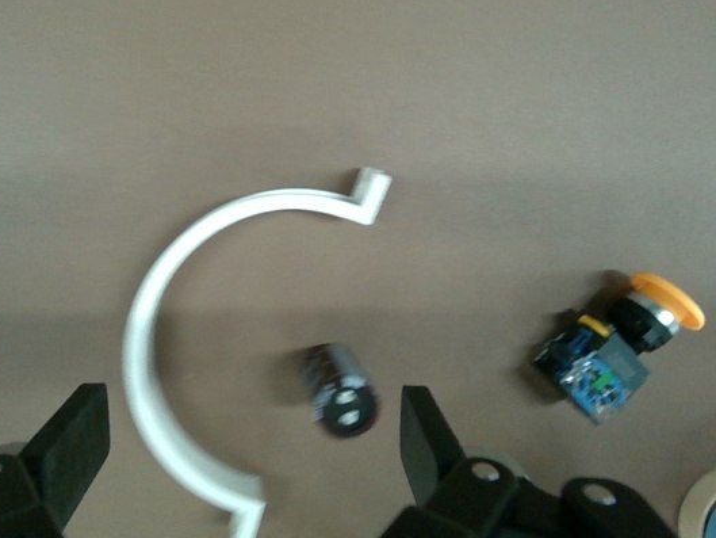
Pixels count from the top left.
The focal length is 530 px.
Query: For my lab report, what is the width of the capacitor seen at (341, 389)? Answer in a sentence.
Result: The real-world width of the capacitor seen at (341, 389) is close to 2.7 cm.
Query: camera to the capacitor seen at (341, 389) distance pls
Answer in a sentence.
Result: From where the picture was taken, the capacitor seen at (341, 389) is about 22.9 cm away.
